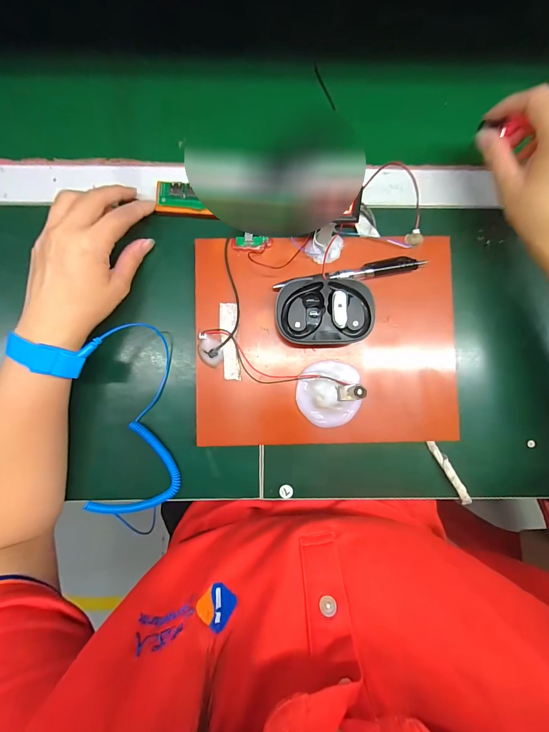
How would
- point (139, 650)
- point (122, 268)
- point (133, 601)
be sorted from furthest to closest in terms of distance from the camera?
point (122, 268)
point (133, 601)
point (139, 650)

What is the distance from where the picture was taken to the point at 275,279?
317 mm

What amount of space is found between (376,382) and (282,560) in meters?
0.18

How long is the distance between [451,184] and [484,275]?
10.6 centimetres

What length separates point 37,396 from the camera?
27.6cm

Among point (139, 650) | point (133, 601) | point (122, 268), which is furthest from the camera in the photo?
point (122, 268)

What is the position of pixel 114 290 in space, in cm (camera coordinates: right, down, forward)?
(-14.6, -6.9, 29.5)

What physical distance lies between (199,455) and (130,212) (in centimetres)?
23.7

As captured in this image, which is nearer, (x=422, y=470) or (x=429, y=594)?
(x=429, y=594)

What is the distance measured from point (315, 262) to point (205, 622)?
11.87 inches

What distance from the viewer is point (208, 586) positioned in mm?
234

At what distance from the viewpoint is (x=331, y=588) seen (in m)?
0.23

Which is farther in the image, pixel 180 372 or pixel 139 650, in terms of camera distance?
pixel 180 372

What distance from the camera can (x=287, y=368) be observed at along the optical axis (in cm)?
31.2

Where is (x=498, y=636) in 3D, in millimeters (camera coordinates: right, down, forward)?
(127, 154, 183)

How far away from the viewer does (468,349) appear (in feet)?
1.33

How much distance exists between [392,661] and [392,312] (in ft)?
0.87

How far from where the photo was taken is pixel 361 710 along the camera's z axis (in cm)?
17.0

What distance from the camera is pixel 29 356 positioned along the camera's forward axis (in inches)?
10.20

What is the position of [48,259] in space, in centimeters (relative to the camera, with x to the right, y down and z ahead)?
(-18.4, -8.7, 26.3)

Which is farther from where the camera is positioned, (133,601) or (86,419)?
(86,419)

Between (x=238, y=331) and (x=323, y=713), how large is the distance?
0.860 feet

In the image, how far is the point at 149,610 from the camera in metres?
0.23
